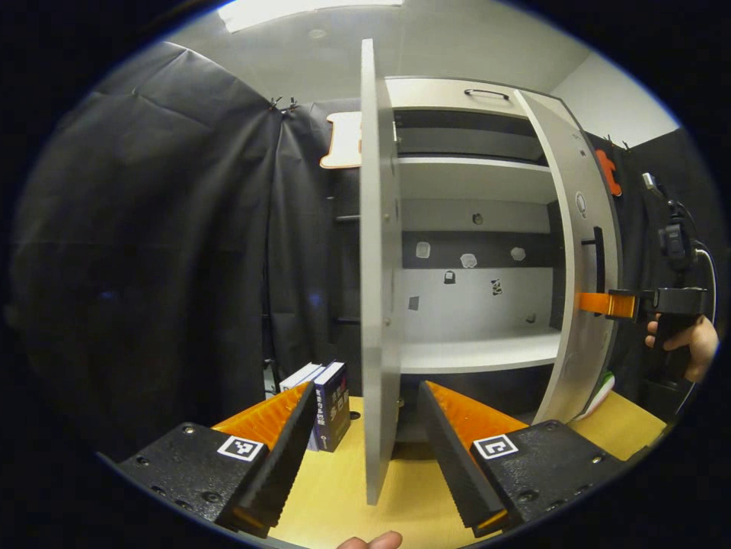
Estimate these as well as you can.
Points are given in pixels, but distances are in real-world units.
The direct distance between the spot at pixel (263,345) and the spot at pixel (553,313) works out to 913 mm.
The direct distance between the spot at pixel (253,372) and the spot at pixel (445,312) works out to 611 mm.
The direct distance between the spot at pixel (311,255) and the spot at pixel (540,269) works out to 715 mm.
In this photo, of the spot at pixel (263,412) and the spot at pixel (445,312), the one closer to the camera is the spot at pixel (263,412).
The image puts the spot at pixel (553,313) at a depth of 578 mm.
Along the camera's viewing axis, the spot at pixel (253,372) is 623 mm out.
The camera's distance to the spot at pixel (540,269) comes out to 612 mm.
